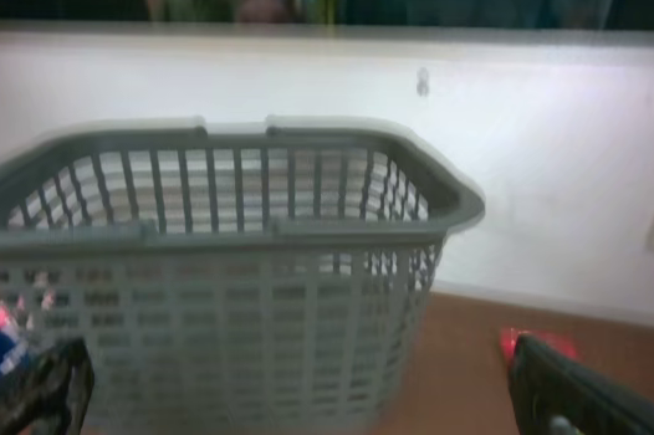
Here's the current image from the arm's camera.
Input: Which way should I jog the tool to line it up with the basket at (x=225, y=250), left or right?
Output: left
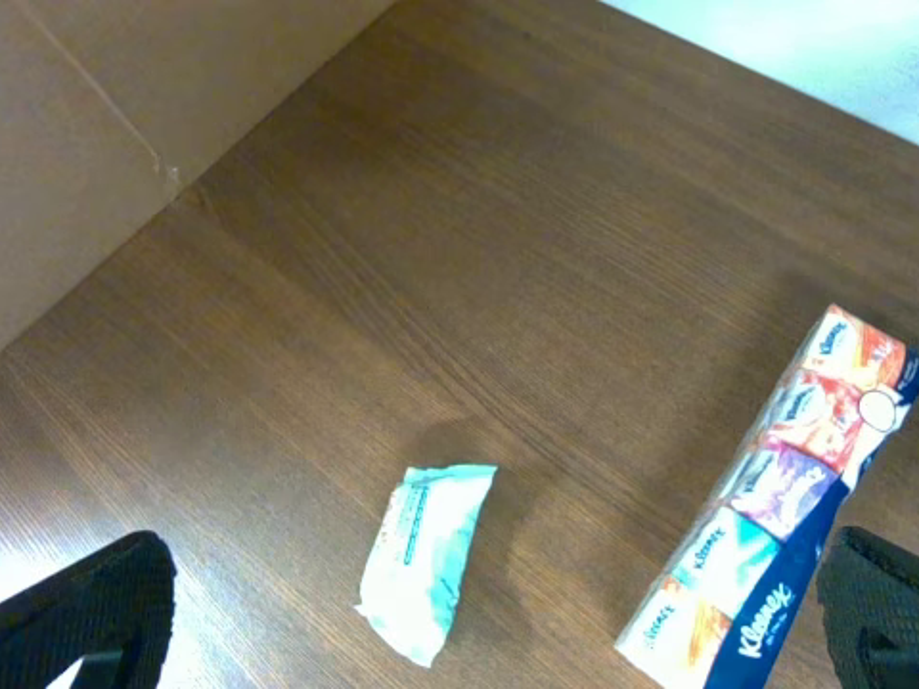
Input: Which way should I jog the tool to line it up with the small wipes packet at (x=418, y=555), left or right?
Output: left
